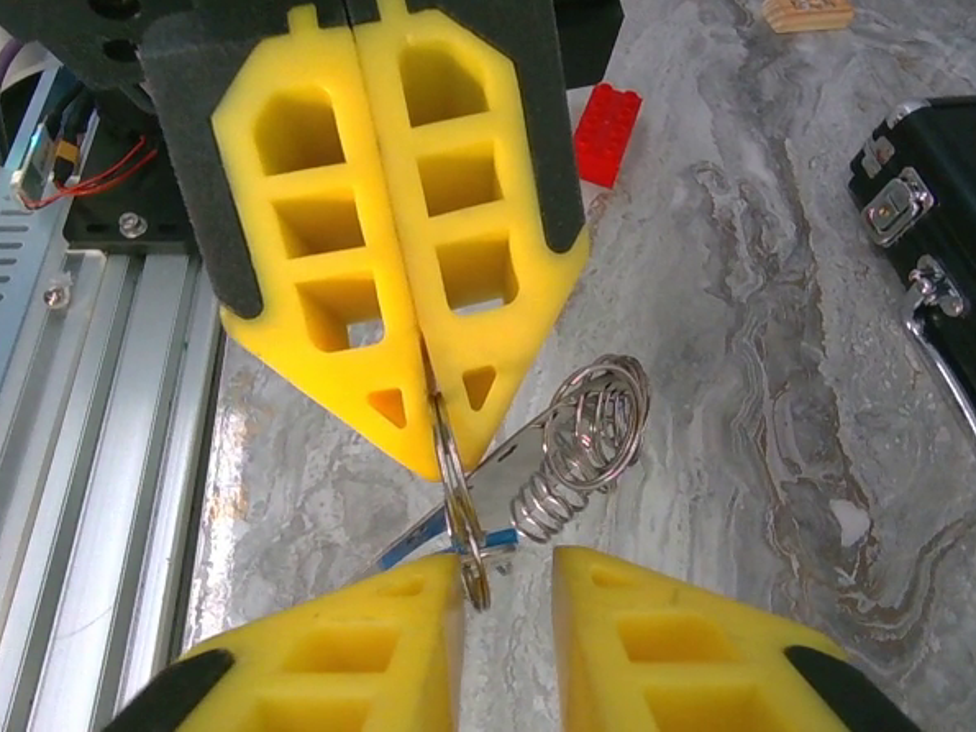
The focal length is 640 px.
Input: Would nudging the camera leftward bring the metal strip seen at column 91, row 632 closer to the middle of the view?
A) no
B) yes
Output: B
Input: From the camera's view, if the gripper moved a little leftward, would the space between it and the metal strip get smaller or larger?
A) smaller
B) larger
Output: A
